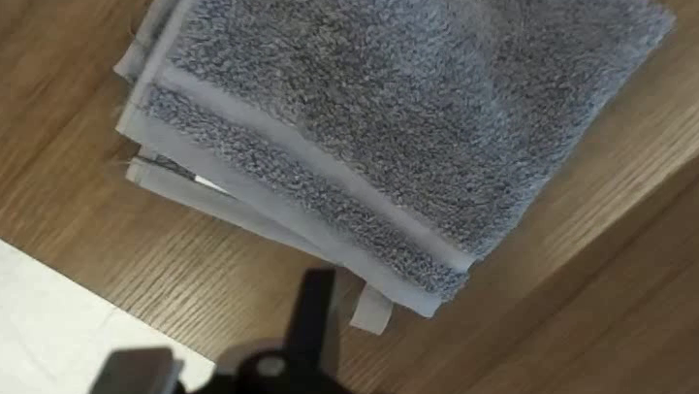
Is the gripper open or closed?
It's hard to tell, because only part of the gripper is visible and it is blurry.
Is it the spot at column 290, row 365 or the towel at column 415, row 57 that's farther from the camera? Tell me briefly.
The towel at column 415, row 57 is further away.
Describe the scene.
A folded grey towel with smooth woven bands near its edge lies on a brown wood-grain surface. A small pale tag sticks out from under its edge. Dark, blurry gripper parts show at the bottom, and a pale area is visible in the lower left corner.
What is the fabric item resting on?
A brown wooden surface.
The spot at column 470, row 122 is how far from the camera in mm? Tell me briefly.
321 mm.
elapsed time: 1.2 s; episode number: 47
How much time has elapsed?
1.2 s
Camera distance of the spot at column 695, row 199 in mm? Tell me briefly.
Roughly 345 mm.
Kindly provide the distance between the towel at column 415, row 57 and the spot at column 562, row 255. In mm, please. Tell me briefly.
Approximately 131 mm.
